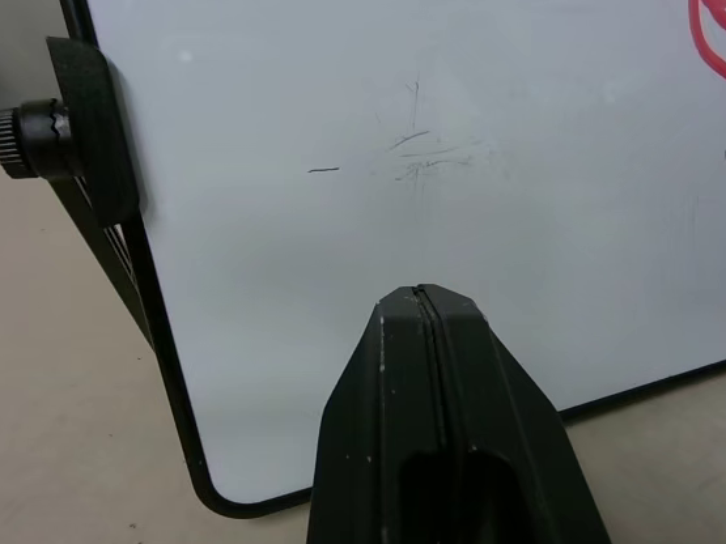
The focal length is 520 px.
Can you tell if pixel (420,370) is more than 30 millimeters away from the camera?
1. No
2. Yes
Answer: 2. Yes
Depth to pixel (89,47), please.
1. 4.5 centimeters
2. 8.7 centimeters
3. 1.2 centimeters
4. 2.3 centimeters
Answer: 2. 8.7 centimeters
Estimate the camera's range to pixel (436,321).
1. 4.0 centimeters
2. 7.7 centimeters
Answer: 2. 7.7 centimeters
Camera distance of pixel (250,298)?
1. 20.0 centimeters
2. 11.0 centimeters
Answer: 2. 11.0 centimeters
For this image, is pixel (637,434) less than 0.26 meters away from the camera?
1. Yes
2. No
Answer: 1. Yes
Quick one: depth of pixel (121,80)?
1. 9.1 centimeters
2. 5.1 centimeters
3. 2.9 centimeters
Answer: 1. 9.1 centimeters
